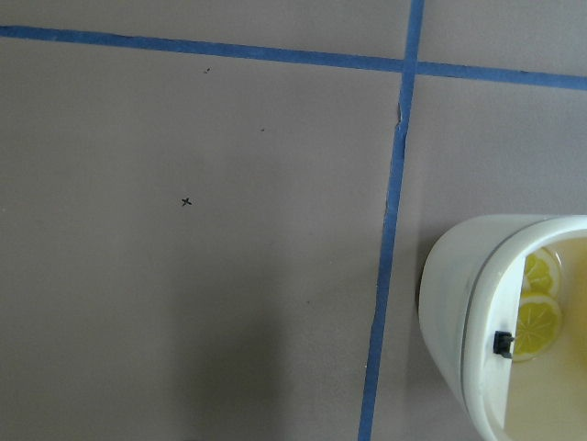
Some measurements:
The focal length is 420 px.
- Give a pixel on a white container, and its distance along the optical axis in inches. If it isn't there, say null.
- 468,304, 8.5 inches
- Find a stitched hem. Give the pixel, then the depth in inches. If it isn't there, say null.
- null
